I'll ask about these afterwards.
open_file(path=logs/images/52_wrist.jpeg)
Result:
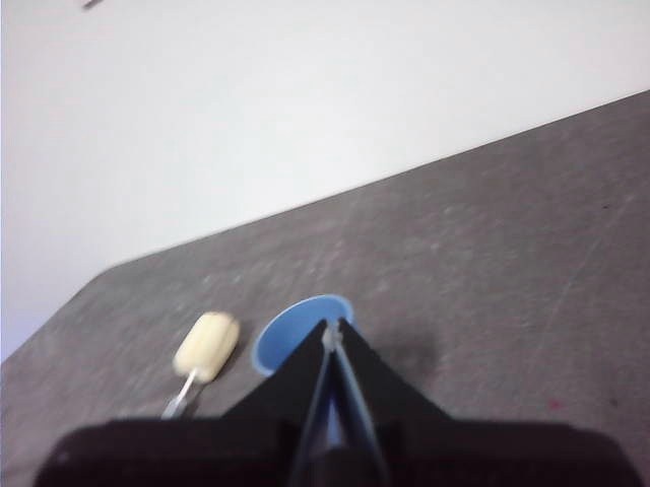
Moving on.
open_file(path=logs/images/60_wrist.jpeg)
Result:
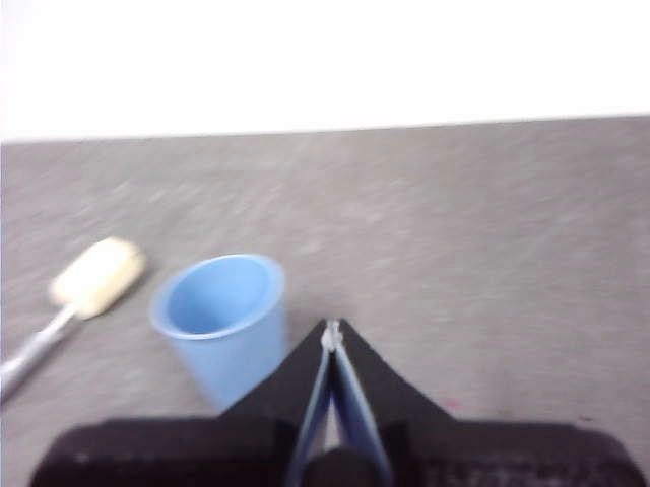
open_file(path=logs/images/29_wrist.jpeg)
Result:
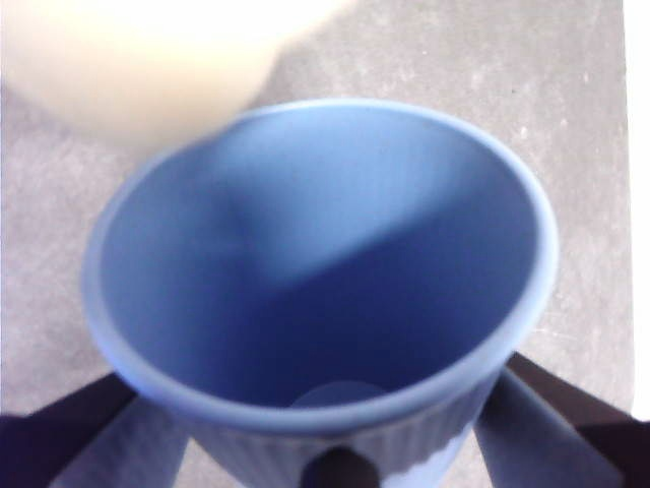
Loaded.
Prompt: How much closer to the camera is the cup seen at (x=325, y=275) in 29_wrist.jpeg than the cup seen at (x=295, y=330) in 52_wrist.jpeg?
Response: 9.6 inches

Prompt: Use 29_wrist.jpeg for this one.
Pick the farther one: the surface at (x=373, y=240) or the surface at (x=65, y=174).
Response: the surface at (x=65, y=174)

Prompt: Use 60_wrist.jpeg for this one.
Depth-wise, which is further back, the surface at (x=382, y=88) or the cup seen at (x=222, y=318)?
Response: the surface at (x=382, y=88)

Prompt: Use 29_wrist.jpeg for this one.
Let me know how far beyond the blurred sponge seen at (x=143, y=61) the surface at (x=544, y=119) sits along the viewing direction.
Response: 9.7 inches

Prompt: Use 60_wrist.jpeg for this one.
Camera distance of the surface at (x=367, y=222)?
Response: 21.2 inches

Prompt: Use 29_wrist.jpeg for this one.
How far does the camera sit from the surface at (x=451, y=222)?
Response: 4.3 inches

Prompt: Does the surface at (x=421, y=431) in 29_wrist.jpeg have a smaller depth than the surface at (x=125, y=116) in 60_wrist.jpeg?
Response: yes

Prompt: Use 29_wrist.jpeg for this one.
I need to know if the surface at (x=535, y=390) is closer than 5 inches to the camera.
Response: yes

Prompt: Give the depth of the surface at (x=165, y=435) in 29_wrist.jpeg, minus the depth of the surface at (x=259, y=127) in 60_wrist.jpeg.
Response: -27.7 inches

